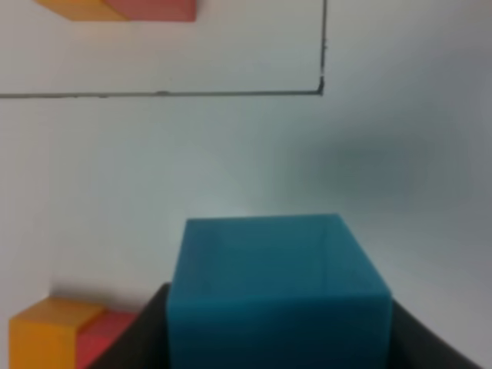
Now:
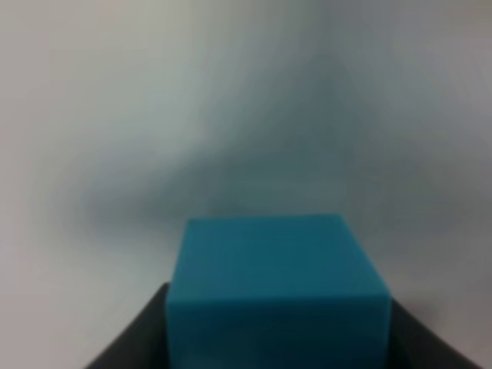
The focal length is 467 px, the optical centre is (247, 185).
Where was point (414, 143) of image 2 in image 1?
[144, 206]
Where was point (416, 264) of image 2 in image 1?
[145, 274]
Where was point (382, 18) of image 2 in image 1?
[127, 141]
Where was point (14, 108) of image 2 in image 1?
out of view
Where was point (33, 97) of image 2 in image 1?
out of view
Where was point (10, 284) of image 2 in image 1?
out of view
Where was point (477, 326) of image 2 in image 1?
on the gripper
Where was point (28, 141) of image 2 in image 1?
out of view
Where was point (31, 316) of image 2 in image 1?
out of view
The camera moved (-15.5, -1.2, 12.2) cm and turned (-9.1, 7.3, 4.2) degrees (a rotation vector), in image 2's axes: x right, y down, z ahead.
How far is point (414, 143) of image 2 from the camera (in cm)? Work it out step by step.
Same point in image 1: (144, 206)
Lens distortion: small
Without the rotation = (144, 206) rotated by (9.1, -7.3, -4.2) degrees = (78, 141)
Disparity in x = 78 − 414 = -336 px
Pixels from centre = 78 − 247 = -169 px
Depth = (focal length × move right − pixels from centre × move ahead) / disparity = (467 × (-15.5) − (-169) × 12.2) / (-336) = (-7238.5 − (-2061.8)) / (-336) = -5176.7 / (-336) = 15.4 cm
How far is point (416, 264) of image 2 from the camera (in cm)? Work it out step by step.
Same point in image 1: (145, 274)
Lens distortion: small
Without the rotation = (145, 274) rotated by (9.1, -7.3, -4.2) degrees = (87, 210)
Disparity in x = 87 − 416 = -329 px
Pixels from centre = 87 − 247 = -160 px
Depth = (focal length × move right − pixels from centre × move ahead) / disparity = (467 × (-15.5) − (-160) × 12.2) / (-329) = (-7238.5 − (-1952)) / (-329) = -5286.5 / (-329) = 16.1 cm
